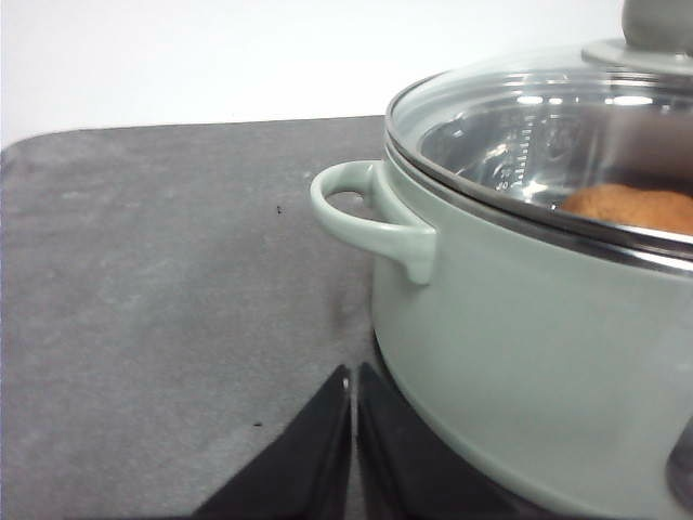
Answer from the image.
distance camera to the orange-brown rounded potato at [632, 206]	9.5 in
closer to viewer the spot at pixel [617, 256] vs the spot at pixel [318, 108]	the spot at pixel [617, 256]
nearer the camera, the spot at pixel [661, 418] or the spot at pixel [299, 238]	the spot at pixel [661, 418]
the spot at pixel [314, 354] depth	12.1 in
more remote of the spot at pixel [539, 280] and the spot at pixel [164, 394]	the spot at pixel [164, 394]
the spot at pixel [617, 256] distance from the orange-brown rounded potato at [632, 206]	4.8 in
